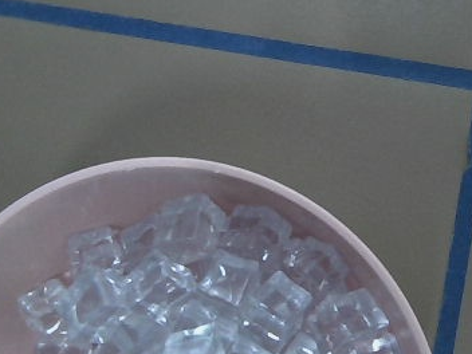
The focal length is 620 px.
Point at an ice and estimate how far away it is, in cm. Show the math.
Pixel: (276, 305)
Opposite edges: (252, 339), (296, 284)
Span in pixels = √((296 − 252)² + (339 − 284)²) = 70 px
Physical span ≈ 2.9 cm
Depth = focal length × physical span ÷ span in pixels = 620 × 2.9 ÷ 70 = 25.7 cm
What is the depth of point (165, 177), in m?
0.243
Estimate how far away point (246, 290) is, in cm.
26.5
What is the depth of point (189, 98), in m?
0.324
